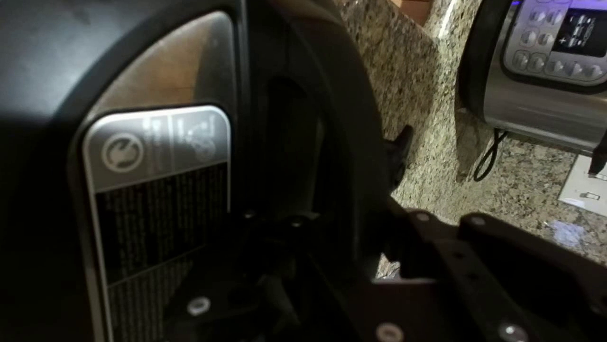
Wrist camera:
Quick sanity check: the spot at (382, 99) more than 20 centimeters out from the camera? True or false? True.
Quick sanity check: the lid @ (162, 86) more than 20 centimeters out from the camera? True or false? False.
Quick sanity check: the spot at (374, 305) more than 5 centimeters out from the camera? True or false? True.
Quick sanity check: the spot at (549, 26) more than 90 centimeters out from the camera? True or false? False.
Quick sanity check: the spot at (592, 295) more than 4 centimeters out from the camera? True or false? True.
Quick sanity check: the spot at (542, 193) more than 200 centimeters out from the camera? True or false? False.
